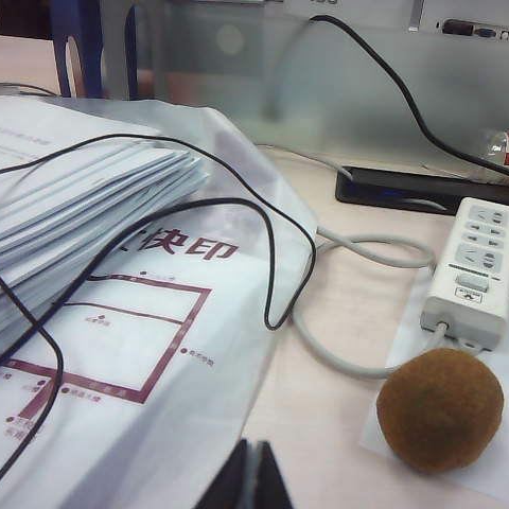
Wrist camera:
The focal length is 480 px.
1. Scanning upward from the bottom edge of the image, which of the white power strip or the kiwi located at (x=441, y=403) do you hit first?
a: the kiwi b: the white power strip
a
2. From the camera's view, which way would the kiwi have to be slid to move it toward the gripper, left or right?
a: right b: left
b
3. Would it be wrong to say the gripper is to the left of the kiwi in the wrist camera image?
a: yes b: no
b
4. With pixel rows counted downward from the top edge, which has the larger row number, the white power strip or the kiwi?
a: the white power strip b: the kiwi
b
